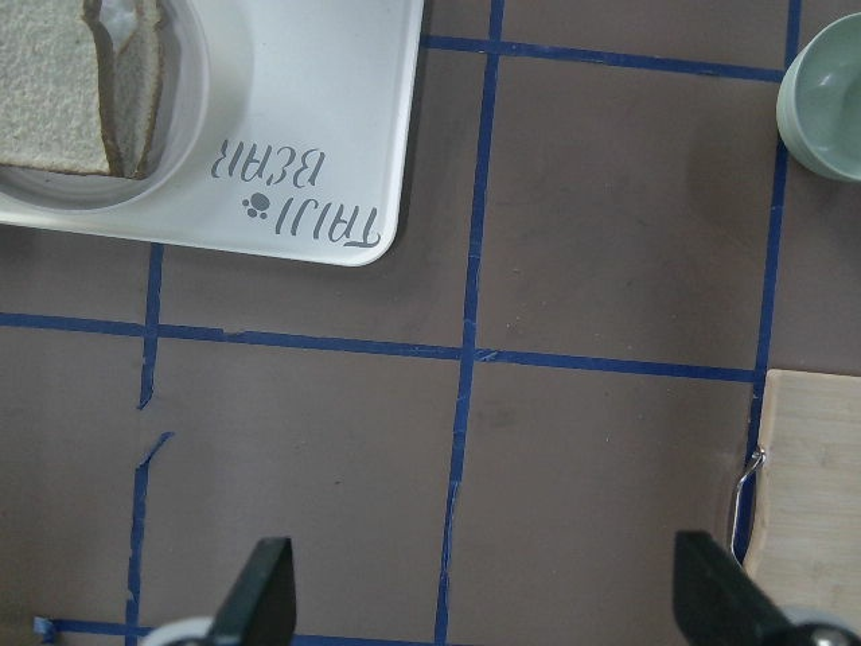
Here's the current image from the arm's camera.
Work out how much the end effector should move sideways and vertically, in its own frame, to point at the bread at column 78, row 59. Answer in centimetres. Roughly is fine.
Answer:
You'd move 25 centimetres to the left and 20 centimetres up.
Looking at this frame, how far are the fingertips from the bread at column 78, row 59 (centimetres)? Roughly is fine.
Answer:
Looks like 42 centimetres.
